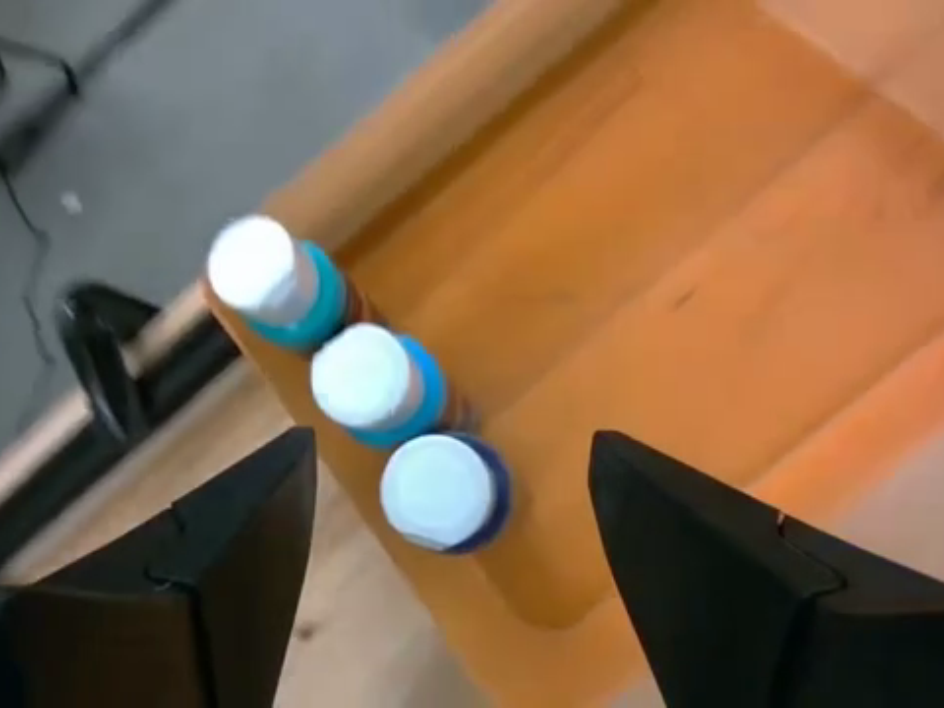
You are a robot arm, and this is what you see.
Q1. Told to pick the object farther right in the photo, which should the robot choose: the white-capped paint bottle at (276, 278) or the white cap at (437, 474)? Return JSON.
A1. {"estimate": "the white cap"}

Q2. If the white-capped paint bottle at (276, 278) were stacked directly on top of the white cap at (437, 474), which way would the white-capped paint bottle at (276, 278) have to shift sideways in the image: right or left? Return JSON.
A2. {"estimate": "right"}

